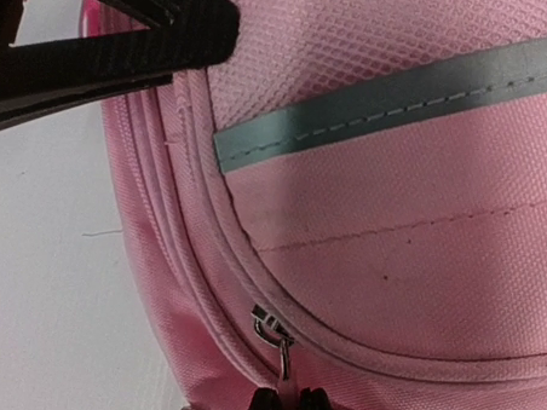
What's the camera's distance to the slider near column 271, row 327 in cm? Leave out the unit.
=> 11.3
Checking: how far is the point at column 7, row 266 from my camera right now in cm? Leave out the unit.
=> 22.0
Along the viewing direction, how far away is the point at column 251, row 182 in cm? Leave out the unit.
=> 10.9
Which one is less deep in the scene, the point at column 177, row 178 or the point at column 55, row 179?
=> point at column 177, row 178
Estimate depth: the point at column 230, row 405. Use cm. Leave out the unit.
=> 13.0
